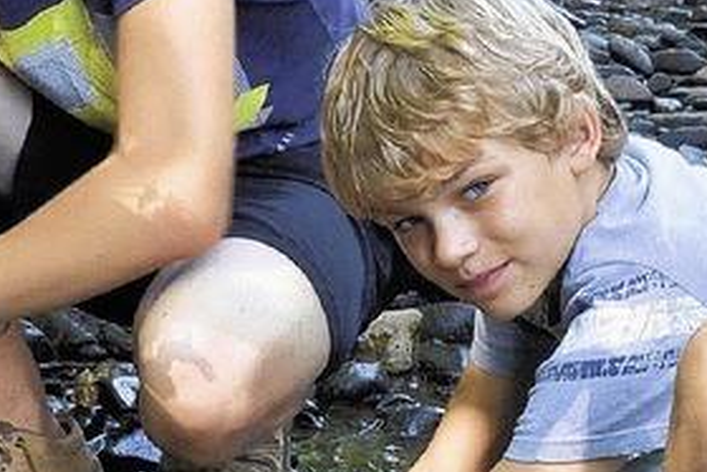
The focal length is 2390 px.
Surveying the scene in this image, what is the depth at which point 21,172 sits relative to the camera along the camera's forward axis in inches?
138

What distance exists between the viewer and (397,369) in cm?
412

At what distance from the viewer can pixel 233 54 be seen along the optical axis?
3.05 metres

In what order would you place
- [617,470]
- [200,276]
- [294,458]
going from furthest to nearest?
1. [294,458]
2. [200,276]
3. [617,470]

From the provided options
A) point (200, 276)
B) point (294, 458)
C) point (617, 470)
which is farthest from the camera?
point (294, 458)

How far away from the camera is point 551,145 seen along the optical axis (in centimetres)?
274

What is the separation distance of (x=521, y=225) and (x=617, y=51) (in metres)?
3.64

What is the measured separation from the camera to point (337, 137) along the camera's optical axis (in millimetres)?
2772

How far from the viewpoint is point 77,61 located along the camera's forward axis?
3.29m

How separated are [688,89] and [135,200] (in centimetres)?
327

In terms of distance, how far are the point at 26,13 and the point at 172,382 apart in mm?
559

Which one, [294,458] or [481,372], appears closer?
[481,372]

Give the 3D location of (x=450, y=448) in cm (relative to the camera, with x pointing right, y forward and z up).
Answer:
(12, 293, -26)

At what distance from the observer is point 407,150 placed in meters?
2.68

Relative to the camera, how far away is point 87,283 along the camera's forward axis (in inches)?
119

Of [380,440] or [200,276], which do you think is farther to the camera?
[380,440]

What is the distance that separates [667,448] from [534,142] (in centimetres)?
52

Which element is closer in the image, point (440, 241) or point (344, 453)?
point (440, 241)

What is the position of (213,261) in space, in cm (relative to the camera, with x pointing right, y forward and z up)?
(-18, 317, -3)

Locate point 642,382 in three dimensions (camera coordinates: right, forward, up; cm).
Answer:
(32, 262, -16)

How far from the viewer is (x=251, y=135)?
3.37 meters

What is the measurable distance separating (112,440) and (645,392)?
1.38 meters

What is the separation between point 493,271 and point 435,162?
15cm
